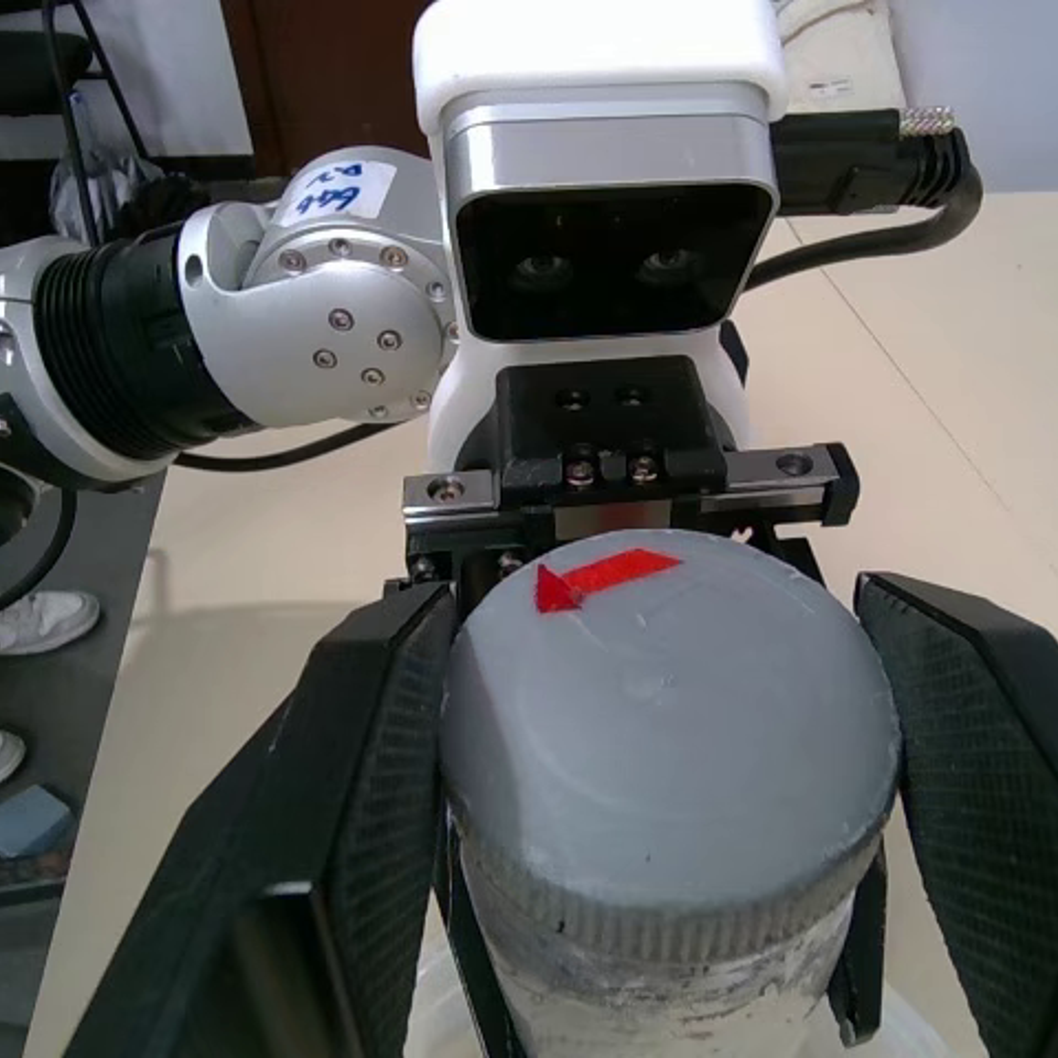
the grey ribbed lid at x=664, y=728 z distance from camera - 8.6 cm
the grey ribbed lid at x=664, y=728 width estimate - 4.6 cm
